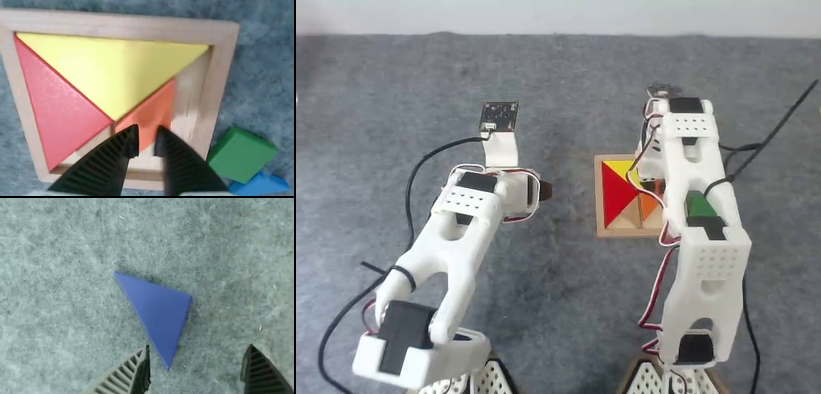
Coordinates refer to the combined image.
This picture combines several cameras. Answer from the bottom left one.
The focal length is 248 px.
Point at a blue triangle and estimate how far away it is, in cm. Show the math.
Pixel: (157, 306)
Edges: (141, 321), (190, 294)
Size in pixels = √((190 − 141)² + (321 − 294)²) = 56 px
Actual size ≈ 3.3 cm
Distance = focal length × actual size / size in pixels = 248 × 3.3 / 56 = 14.6 cm
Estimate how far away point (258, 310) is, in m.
0.164
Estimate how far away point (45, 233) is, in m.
0.148
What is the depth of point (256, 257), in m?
0.163
